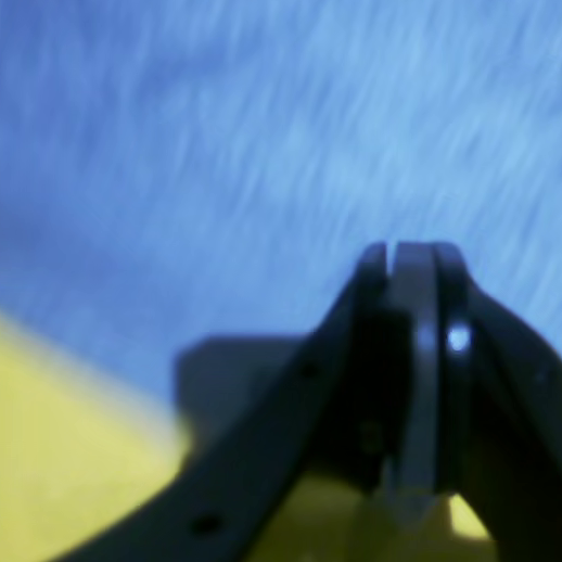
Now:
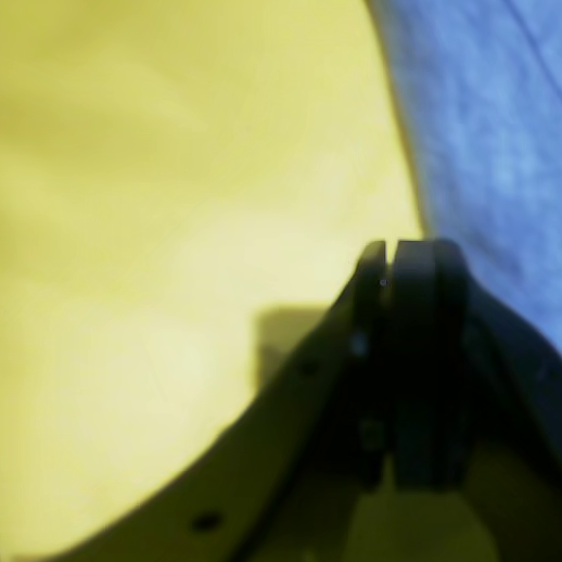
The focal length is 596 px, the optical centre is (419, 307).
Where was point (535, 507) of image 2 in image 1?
on the gripper
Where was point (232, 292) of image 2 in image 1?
out of view
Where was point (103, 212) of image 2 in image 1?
out of view
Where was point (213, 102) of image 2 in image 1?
out of view
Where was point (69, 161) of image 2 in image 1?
out of view
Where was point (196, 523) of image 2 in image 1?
on the gripper
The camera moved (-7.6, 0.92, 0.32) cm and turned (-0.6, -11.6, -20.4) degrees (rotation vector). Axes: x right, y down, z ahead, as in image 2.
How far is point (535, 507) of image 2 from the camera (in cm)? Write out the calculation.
In image 1: it moves with the camera, so can't triangulate
Depth ≈ 7.5 cm
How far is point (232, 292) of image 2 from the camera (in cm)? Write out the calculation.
In image 1: out of view, so can't triangulate
Depth ≈ 14.0 cm
